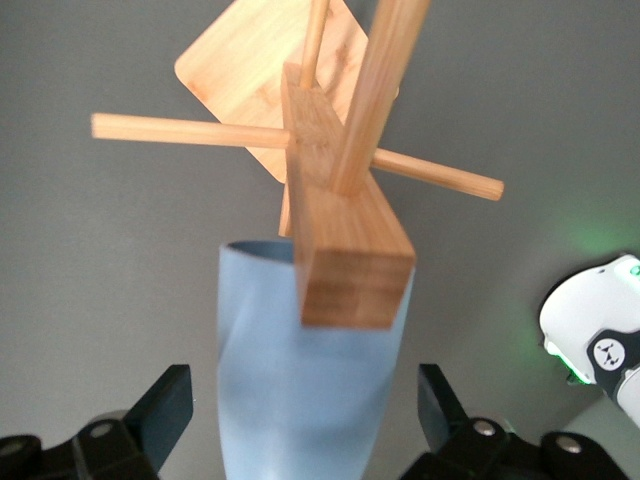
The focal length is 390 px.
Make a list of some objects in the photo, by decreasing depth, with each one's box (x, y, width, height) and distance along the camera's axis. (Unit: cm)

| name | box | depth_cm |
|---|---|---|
| wooden mug tree | [92, 0, 412, 329] | 25.9 |
| light blue cup | [218, 241, 194, 239] | 13.3 |

